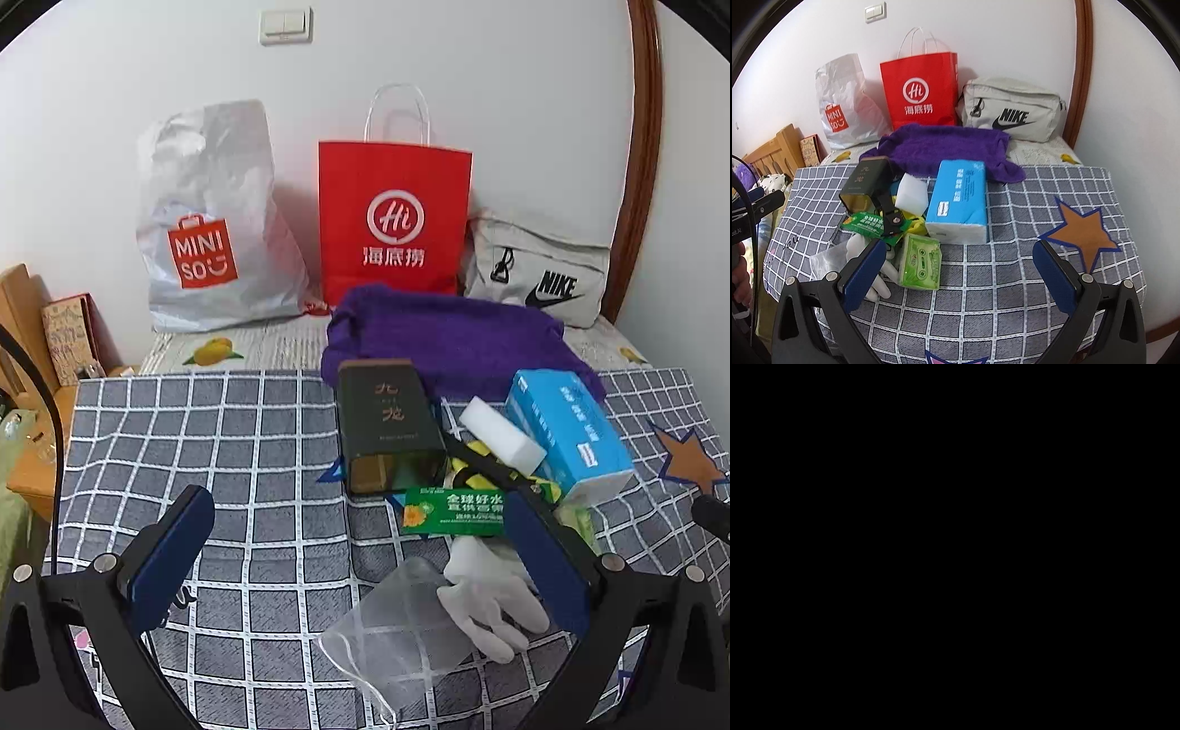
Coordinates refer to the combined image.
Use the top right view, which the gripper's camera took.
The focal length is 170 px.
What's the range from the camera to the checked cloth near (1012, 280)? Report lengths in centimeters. 21.4 cm
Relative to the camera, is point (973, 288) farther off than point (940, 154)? No
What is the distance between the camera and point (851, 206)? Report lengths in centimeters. 29.8 cm
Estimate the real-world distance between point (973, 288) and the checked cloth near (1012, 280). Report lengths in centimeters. 5.6 cm
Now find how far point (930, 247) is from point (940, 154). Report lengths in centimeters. 28.8 cm
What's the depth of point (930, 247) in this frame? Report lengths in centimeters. 23.7 cm
